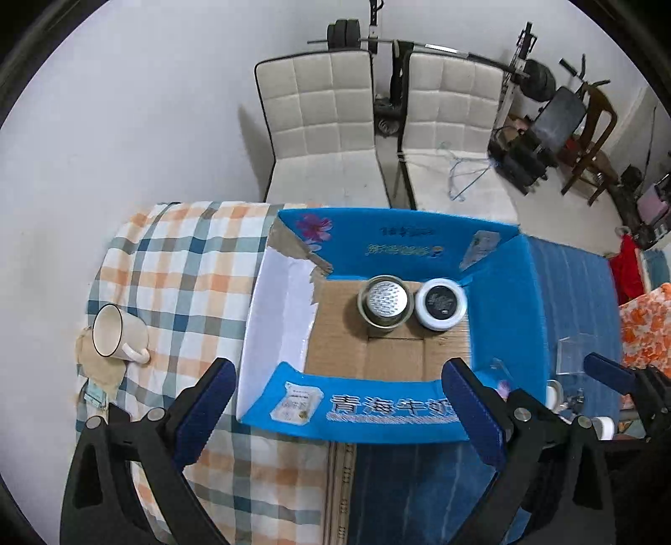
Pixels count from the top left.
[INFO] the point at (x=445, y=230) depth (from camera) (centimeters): 30.2
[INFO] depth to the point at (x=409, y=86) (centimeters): 68.3
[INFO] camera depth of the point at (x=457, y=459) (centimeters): 28.1
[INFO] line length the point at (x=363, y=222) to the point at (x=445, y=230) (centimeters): 10.4
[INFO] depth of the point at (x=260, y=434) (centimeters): 30.8
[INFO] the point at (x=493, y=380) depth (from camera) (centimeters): 27.7
